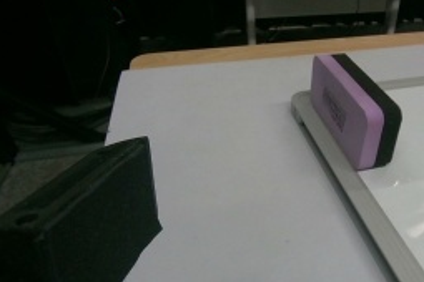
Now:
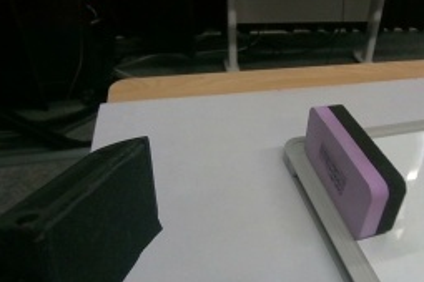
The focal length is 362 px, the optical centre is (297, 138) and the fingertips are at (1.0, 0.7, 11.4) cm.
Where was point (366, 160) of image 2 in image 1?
[363, 92]
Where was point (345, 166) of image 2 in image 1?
[344, 101]
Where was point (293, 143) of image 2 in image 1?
[300, 95]
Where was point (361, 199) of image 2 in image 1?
[359, 129]
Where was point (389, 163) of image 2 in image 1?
[386, 95]
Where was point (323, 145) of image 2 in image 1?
[325, 89]
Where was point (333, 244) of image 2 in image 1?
[334, 174]
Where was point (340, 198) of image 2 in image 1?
[341, 135]
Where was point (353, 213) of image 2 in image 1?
[353, 145]
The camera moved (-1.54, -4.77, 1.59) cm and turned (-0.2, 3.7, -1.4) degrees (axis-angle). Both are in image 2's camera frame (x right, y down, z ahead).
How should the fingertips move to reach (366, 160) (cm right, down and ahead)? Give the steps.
Match in image 1: (363, 92)
Lens distortion: small
With the camera's turn undone = (363, 92) rotated by (0.2, -3.7, 1.4) degrees = (340, 92)
Disparity in y = 92 - 160 = -68 px
Pixels from centre = 92 - 138 = -46 px
Depth = (focal length * move down - pixels from centre * move ahead) / disparity = (362 * (-4.77) - (-46) * 1.59) / (-68) = (-1726.74 - (-73.14)) / (-68) = -1653.6 / (-68) = 24.3 cm
Right of the camera = (x - centre x) * depth / focal length = (366 - 297) * 24.3 / 362 = 4.6 cm
Down from the camera = (y - centre y) * depth / focal length = (160 - 138) * 24.3 / 362 = 1.5 cm
From the fingertips = (right, down, depth) - fingertips = (4.6, 1.5, 24.3) - (1.0, 0.7, 11.4) = (3.6, 0.8, 12.9) cm
Between the fingers? no
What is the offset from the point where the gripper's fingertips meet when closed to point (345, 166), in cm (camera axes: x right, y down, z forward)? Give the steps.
Match in image 1: (344, 101)
Lens distortion: small
With the camera's turn undone = (344, 101) rotated by (0.2, -3.7, 1.4) degrees = (321, 101)
Disparity in y = 101 - 166 = -65 px
Pixels from centre = 101 - 138 = -37 px
Depth = (focal length * move down - pixels from centre * move ahead) / disparity = (362 * (-4.77) - (-37) * 1.59) / (-65) = (-1726.74 - (-58.83)) / (-65) = -1667.91 / (-65) = 25.7 cm
Right of the camera = (x - centre x) * depth / focal length = (345 - 297) * 25.7 / 362 = 3.4 cm
Down from the camera = (y - centre y) * depth / focal length = (166 - 138) * 25.7 / 362 = 2.0 cm
From the fingertips = (right, down, depth) - fingertips = (3.4, 2.0, 25.7) - (1.0, 0.7, 11.4) = (2.4, 1.3, 14.3) cm
Between the fingers? no
